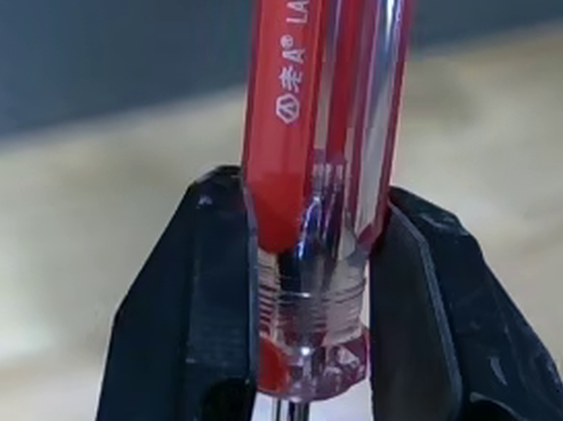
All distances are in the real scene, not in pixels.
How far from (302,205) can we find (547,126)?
33.6 centimetres

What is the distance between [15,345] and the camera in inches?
13.59

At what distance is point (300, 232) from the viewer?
0.387 feet

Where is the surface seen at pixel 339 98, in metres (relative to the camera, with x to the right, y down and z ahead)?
(0.008, -0.016, 0.113)

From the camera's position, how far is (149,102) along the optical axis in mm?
396

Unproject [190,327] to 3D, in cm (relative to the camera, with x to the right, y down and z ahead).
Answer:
(-1.0, 1.3, 8.9)

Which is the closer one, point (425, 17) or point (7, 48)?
point (7, 48)

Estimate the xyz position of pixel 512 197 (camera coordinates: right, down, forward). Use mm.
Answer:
(112, -7, 401)

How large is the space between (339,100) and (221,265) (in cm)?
3.0

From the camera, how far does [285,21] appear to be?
0.112 m

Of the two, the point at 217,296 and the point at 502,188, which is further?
the point at 502,188

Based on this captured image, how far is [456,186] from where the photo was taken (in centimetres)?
40.0

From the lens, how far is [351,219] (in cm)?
11.8

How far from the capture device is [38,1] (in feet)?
1.029

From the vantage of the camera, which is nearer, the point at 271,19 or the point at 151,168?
the point at 271,19

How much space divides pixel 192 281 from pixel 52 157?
1.029 ft

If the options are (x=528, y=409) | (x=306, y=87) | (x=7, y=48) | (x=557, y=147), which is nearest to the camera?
(x=528, y=409)

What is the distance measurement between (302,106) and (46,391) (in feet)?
0.854

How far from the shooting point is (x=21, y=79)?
1.146ft

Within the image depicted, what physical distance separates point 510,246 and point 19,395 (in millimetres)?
229

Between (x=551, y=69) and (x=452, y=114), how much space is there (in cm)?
6.7

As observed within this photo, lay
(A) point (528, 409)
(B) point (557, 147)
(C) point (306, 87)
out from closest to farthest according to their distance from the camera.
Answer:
(A) point (528, 409) < (C) point (306, 87) < (B) point (557, 147)

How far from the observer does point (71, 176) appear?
387 mm
